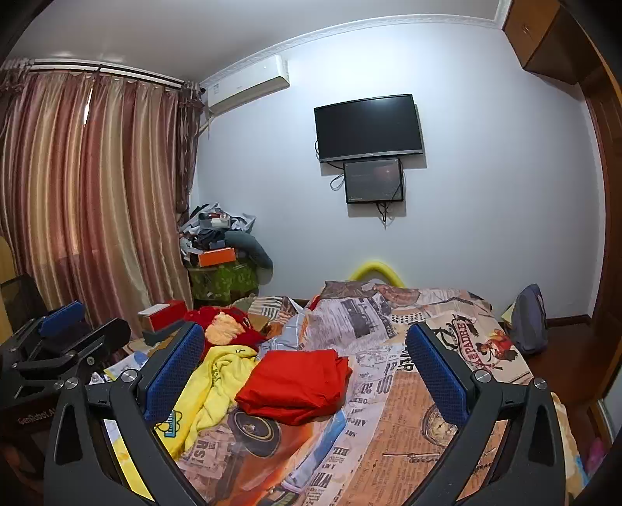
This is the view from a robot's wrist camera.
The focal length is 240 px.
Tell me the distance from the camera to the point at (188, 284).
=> The camera is 1.84 metres from the point at (188, 284).
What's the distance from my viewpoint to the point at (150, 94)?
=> Looks like 1.49 metres.
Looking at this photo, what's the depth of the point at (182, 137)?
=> Around 1.87 metres.
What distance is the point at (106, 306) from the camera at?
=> Somewhere near 1.24 metres.
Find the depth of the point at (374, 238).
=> Close to 1.64 metres.
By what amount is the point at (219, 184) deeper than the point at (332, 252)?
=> It's 0.32 metres deeper.
